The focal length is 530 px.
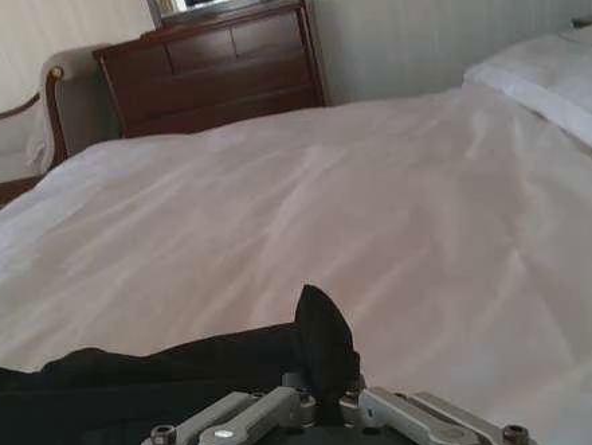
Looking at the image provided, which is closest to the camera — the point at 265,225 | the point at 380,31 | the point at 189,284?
the point at 189,284

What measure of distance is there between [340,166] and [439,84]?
2.569 meters

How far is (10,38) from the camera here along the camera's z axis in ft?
10.816

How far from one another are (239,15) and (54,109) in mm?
1045

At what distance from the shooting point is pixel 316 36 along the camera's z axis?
9.760 ft

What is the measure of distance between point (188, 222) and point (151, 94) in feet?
7.622

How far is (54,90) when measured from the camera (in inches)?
104.60

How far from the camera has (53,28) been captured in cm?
325.0

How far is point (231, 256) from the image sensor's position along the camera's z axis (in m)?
0.605

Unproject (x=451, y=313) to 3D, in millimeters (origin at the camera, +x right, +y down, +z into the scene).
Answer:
(125, 74, 419)

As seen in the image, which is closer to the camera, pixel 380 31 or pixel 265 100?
pixel 265 100

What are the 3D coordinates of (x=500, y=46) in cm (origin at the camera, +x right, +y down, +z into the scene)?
(114.5, -98.5, 302.2)

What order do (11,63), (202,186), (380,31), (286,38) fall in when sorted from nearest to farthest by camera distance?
(202,186)
(286,38)
(380,31)
(11,63)

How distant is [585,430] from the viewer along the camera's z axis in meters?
0.291

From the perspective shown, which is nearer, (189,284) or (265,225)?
(189,284)

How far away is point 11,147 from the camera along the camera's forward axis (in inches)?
133.28

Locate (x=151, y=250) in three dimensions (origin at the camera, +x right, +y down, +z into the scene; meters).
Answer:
(-0.186, 0.037, 0.673)

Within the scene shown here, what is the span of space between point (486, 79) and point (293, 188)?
69.2 centimetres

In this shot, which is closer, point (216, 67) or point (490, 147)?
point (490, 147)

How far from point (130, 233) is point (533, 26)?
9.609ft

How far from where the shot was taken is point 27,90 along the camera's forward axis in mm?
3408

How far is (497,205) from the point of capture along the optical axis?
0.576 m

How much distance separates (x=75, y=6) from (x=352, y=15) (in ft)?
5.341
